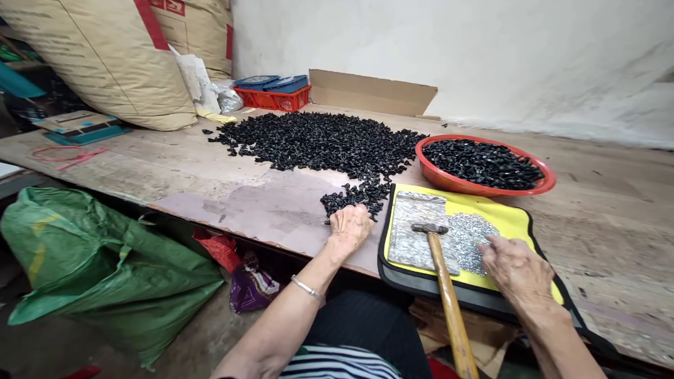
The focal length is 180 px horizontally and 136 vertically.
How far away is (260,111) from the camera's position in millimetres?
837

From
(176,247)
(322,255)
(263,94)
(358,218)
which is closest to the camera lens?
(322,255)

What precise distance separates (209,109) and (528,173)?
118.2cm

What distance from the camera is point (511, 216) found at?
404mm

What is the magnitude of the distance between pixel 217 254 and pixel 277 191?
0.306 m

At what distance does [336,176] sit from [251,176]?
23.9cm

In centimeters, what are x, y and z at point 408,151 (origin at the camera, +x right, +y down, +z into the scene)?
(24.6, -17.2, 60.9)

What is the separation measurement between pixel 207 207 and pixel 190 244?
0.555 metres

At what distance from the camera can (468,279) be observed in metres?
0.309

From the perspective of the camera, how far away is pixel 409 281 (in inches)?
11.88

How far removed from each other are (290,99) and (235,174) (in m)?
0.588

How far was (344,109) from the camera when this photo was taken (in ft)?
2.965

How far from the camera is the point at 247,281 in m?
0.725

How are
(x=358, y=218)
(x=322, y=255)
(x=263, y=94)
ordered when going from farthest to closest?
(x=263, y=94) → (x=358, y=218) → (x=322, y=255)

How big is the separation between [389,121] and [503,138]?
494 millimetres

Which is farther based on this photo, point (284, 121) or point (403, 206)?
point (284, 121)

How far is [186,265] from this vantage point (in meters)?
0.696

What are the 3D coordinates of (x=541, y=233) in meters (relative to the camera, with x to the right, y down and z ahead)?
(0.456, 0.129, 0.411)

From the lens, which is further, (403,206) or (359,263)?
(403,206)

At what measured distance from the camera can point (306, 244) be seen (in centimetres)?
34.6

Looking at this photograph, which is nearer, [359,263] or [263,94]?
[359,263]

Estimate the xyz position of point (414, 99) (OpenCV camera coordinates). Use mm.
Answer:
(368, -562, 830)

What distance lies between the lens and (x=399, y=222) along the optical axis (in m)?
0.378
